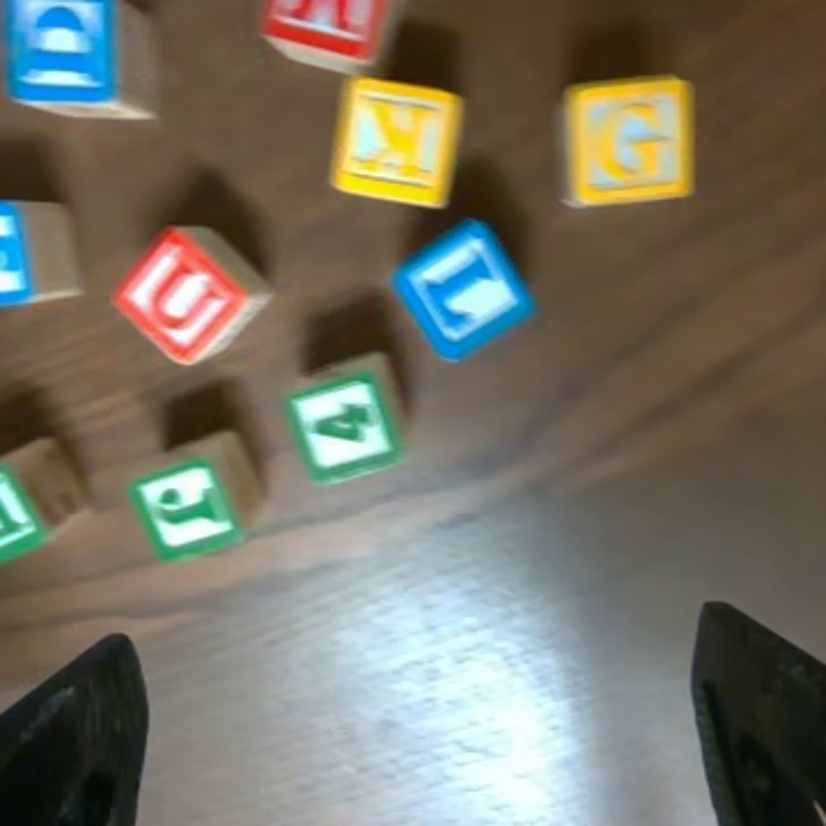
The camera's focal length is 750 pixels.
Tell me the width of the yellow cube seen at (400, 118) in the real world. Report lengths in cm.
3.3 cm
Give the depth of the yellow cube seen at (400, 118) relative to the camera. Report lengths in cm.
20.2 cm
